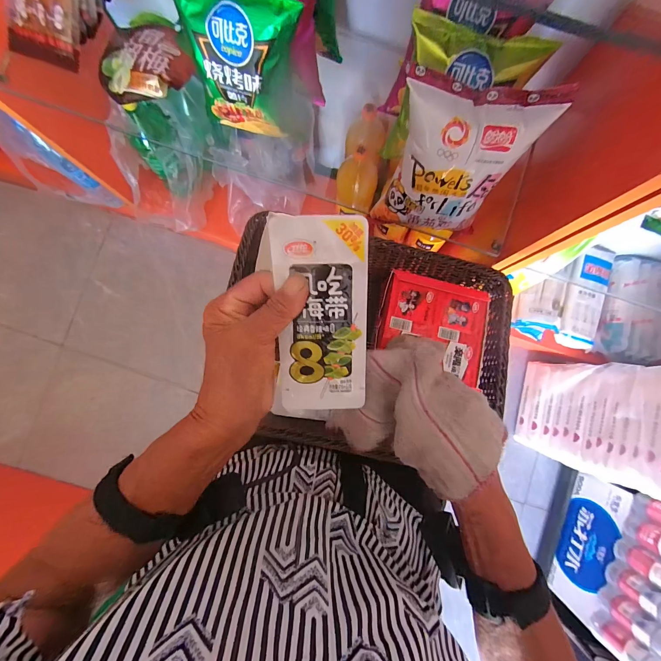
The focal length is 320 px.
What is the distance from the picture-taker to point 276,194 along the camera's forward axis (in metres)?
0.88

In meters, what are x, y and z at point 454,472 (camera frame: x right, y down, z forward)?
(0.094, 0.108, 0.242)

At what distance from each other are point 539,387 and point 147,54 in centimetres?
115.3

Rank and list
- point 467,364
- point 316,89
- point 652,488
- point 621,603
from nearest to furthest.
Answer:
point 467,364 < point 316,89 < point 652,488 < point 621,603

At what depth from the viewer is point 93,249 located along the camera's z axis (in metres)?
1.08

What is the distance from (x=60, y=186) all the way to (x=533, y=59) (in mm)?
1086

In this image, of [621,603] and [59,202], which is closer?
[621,603]

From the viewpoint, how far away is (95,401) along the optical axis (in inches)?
39.86

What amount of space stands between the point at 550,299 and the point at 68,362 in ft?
4.70

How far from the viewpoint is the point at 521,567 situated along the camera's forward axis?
0.841 ft

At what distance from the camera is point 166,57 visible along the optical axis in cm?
49.9

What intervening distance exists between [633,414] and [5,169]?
179.1 cm

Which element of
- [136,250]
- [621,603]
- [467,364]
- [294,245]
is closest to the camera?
[294,245]

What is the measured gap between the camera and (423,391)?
0.777ft

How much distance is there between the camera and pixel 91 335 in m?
1.01

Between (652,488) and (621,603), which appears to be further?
(621,603)

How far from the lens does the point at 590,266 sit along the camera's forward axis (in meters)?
0.83

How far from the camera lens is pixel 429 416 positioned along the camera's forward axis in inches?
9.27

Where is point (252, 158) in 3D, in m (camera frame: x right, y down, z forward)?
(-0.180, -0.399, 0.737)

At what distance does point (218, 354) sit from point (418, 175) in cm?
33.0

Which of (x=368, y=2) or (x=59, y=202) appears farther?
(x=59, y=202)

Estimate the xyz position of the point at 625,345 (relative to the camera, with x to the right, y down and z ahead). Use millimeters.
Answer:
(747, 38, 809)

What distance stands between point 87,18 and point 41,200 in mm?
729
